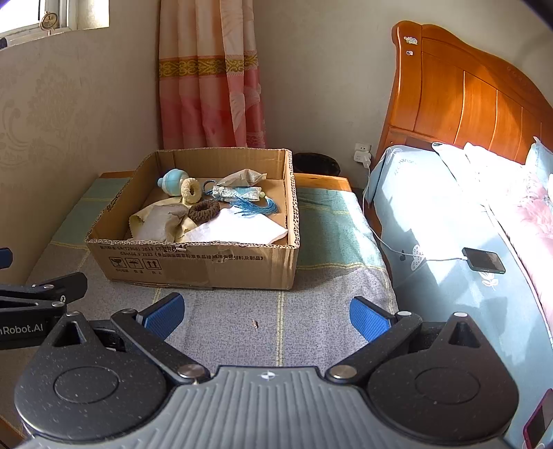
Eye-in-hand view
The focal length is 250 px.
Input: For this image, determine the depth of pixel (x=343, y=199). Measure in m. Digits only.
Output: 0.464
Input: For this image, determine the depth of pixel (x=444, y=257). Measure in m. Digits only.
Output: 0.582
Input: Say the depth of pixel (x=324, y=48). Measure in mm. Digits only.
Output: 908
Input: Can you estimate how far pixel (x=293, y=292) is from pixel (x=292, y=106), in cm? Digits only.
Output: 106.5
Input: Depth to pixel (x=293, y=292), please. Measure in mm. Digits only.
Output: 310
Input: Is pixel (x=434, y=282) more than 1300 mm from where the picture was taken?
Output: No.
